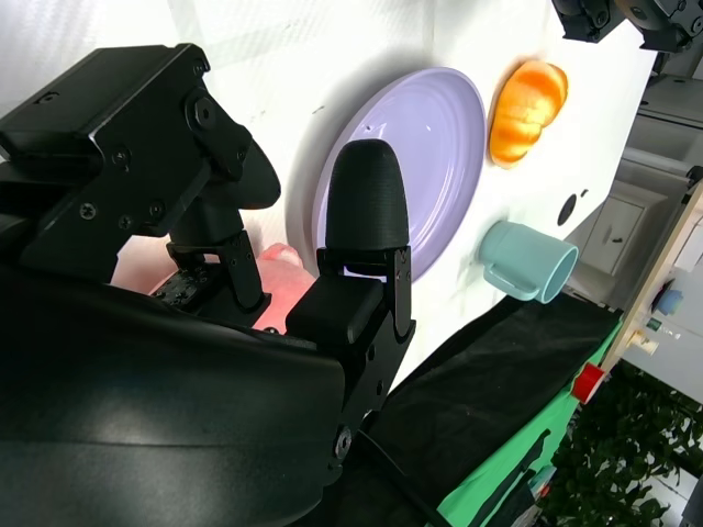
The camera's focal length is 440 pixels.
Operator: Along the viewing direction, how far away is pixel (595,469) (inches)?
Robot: 150.6 inches
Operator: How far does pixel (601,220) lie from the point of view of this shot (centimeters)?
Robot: 196.2 centimeters
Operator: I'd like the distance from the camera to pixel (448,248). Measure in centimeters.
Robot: 48.4 centimeters
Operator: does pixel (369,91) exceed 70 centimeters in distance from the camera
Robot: no
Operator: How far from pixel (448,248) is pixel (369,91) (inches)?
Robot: 9.3 inches
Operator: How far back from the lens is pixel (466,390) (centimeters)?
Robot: 91.3 centimeters
